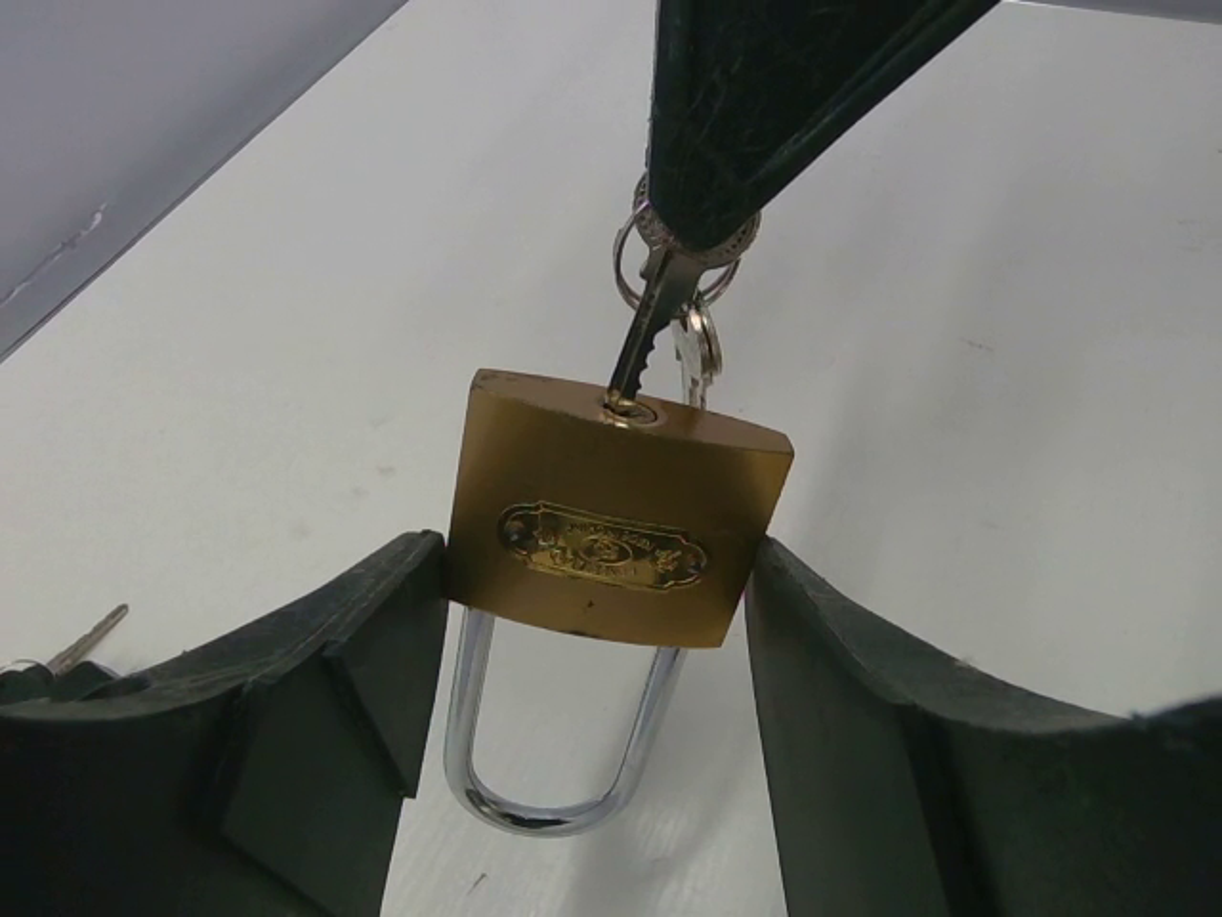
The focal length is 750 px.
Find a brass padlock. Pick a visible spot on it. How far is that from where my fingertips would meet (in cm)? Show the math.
Where the fingertips would meet: at (596, 547), depth ≈ 15.0 cm
Brass padlock: at (613, 526), depth ≈ 12.9 cm
Ahead = object depth - fingertip depth = 12.9 - 15.0 = -2.1 cm
Right of the fingertips ≈ 0.4 cm
Down from the fingertips ≈ -0.6 cm
Distance = sqrt(ahead^2 + right^2 + down^2) = sqrt((-2.1)^2 + 0.4^2 + (-0.6)^2) = 2.2 cm
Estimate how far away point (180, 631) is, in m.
0.320
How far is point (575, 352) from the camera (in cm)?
37.5
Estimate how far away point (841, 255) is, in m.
0.389
